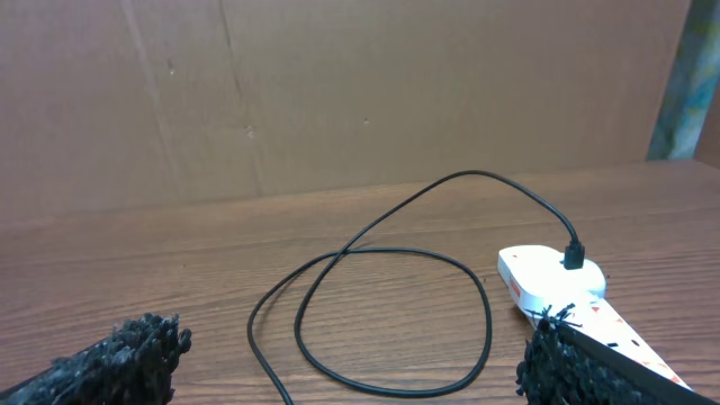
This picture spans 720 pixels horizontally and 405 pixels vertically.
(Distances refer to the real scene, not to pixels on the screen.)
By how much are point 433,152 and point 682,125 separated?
40.3 cm

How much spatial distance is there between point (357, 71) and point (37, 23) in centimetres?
47.4

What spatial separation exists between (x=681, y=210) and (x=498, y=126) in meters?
0.261

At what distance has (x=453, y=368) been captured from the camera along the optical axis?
294 mm

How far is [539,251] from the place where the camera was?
1.221ft

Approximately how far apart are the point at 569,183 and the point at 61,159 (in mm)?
842

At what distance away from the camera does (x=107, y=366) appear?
0.224 feet

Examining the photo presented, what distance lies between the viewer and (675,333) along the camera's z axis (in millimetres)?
300

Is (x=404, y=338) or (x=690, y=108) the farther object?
(x=690, y=108)

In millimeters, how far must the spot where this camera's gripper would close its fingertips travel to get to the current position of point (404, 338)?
253

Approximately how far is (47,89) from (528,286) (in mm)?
729

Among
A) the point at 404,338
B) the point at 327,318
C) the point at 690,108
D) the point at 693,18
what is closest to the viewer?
the point at 404,338

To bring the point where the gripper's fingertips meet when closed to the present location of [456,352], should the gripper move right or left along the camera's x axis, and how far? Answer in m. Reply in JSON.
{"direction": "right", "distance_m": 0.084}

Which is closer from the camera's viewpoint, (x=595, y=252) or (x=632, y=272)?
(x=632, y=272)

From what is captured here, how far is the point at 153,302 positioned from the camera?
411 mm

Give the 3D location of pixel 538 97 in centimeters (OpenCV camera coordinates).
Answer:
(28.5, -16.3, 56.9)

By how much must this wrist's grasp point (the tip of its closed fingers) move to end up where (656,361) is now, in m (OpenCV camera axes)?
(0.209, 0.077, 0.158)

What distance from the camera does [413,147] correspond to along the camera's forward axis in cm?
60.8

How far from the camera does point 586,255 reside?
1.318 feet

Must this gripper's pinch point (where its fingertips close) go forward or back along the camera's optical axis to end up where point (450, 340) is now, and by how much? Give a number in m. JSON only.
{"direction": "forward", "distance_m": 0.225}

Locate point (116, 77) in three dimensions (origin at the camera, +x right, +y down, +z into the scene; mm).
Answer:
(-374, -193, 563)

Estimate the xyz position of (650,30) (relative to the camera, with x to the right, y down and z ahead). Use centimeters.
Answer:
(42.8, -24.8, 52.7)

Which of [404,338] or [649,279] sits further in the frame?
[649,279]

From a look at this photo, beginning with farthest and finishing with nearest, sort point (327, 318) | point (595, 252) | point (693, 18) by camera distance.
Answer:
point (693, 18) > point (595, 252) > point (327, 318)

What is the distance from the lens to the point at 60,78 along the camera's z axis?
1.852 ft

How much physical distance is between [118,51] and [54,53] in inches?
3.88

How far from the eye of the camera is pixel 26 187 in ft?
2.113
